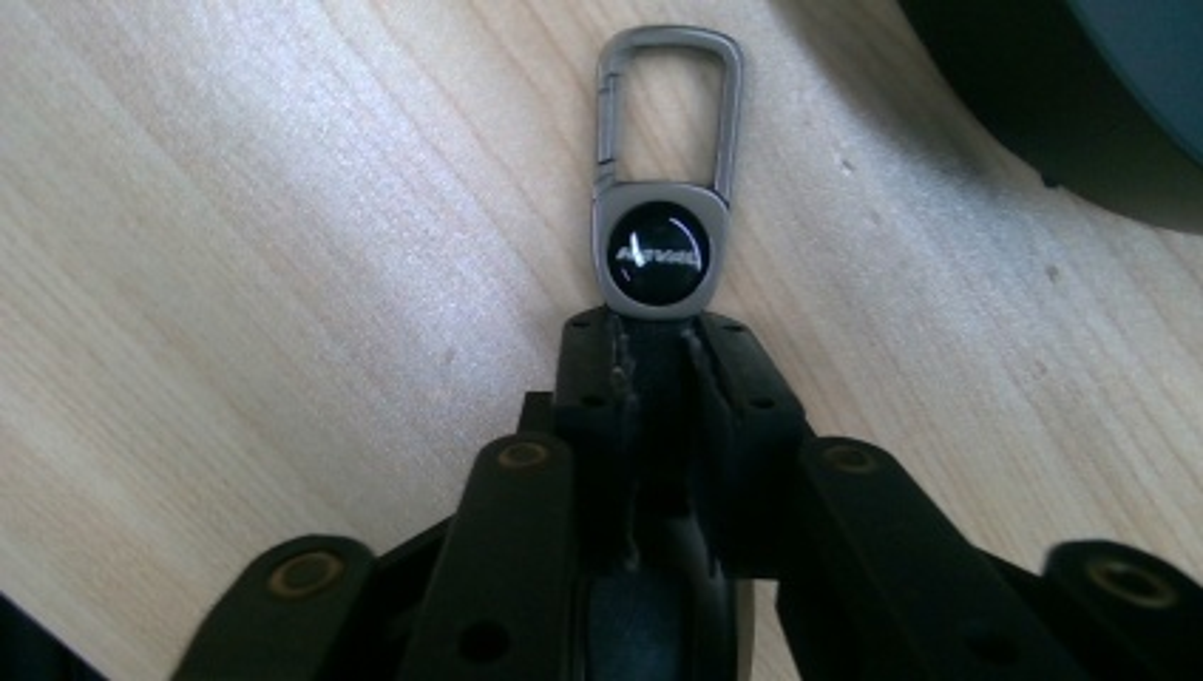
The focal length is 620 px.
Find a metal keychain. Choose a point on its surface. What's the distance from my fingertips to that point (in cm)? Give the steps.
Where the fingertips would meet: at (649, 376), depth ≈ 11.2 cm
Metal keychain: at (662, 219), depth ≈ 8.1 cm
Forward = object depth - fingertip depth = 8.1 - 11.2 = -3.1 cm
Right of the fingertips ≈ -0.1 cm
Down from the fingertips ≈ -2.2 cm
Total distance = √(forward² + right² + down²) = √((-3.1)² + (-0.1)² + (-2.2)²) = 3.8 cm
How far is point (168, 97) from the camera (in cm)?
9.5
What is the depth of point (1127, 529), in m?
0.12
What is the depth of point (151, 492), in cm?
11.6
